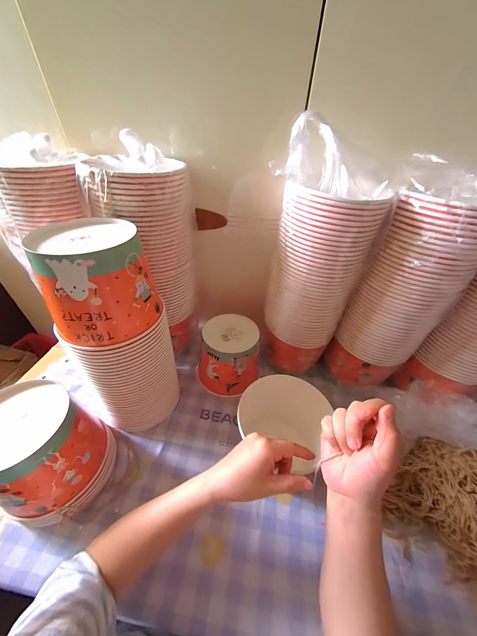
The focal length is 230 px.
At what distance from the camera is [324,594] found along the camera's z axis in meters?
0.275

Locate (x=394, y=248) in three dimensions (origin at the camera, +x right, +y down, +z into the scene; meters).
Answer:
(0.243, -0.109, 0.368)

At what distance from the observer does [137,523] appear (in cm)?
27.8

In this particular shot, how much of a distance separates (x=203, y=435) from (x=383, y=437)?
0.374m

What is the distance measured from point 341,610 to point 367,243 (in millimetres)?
471

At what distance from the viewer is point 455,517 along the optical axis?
1.216 ft

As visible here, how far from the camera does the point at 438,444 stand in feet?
1.458

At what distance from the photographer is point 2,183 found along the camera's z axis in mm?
361

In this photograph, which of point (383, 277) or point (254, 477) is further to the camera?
point (383, 277)

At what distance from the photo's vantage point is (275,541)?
0.372 m

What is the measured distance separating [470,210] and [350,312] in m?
0.228

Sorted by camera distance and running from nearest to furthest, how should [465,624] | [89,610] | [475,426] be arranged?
[89,610]
[465,624]
[475,426]

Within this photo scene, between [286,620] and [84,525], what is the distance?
1.064ft

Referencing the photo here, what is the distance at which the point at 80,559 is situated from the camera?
276mm

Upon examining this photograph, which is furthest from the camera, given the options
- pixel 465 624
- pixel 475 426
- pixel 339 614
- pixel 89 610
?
pixel 475 426

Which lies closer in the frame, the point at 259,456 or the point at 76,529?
the point at 259,456

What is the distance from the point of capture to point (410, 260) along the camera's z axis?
1.172ft

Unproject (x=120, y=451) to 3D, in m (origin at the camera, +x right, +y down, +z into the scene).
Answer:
(-0.229, 0.257, 0.452)

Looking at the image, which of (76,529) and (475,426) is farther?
(475,426)

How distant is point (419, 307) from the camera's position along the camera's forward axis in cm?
39.2

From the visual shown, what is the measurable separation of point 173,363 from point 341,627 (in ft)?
1.408

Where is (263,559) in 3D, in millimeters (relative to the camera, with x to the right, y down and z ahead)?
(38, 366, 354)

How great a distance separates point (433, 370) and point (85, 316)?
0.642m
